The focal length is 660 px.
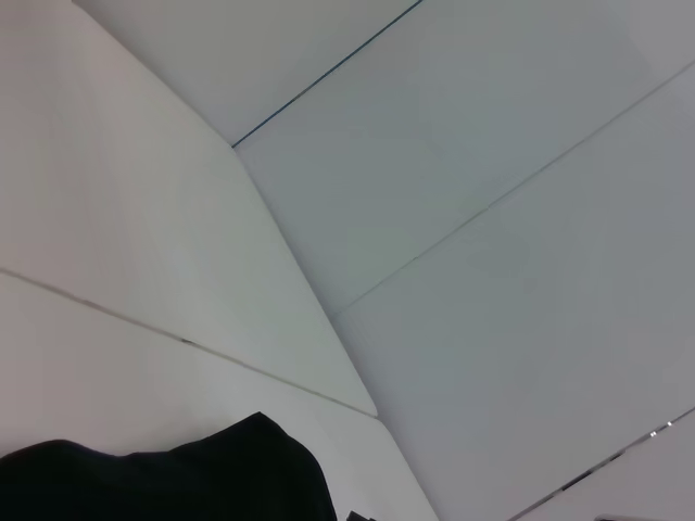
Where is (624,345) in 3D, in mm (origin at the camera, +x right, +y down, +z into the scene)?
(355, 102, 832)

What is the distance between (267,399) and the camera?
23.69 inches

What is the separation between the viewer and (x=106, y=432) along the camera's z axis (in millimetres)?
370

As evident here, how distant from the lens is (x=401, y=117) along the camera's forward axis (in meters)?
1.034

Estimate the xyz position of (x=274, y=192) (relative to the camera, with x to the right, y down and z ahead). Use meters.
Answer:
(-0.108, -0.119, 1.090)

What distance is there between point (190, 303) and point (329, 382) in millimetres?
273

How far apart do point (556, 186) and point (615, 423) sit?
0.322 meters

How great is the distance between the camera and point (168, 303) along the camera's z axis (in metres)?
0.544

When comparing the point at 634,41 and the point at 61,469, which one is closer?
the point at 61,469

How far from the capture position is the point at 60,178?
0.514 metres

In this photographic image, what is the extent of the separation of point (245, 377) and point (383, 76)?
0.637 m

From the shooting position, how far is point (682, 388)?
2.613ft

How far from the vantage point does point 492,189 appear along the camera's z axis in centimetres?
95.0

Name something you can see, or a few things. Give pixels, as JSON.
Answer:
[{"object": "shirt", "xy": [163, 478]}]

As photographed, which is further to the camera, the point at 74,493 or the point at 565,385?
the point at 565,385

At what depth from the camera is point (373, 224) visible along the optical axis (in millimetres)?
1009

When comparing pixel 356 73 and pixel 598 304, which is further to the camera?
pixel 356 73

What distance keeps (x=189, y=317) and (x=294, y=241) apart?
1.638ft
